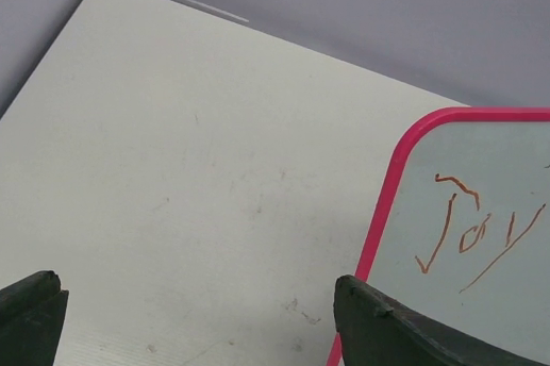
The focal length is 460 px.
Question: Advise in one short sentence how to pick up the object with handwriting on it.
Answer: Grip it by its rim so the handwriting doesn't get smudged.

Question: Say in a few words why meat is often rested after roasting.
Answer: To help it keep its juices

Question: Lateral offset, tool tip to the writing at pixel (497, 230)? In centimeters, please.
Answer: right: 17.1

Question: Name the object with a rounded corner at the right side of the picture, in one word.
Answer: Whiteboard

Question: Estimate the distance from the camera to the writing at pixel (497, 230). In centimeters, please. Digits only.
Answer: 26.8

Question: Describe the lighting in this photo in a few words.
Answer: Soft, fairly even and slightly dim

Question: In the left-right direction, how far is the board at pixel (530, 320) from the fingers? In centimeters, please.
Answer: right: 23.6

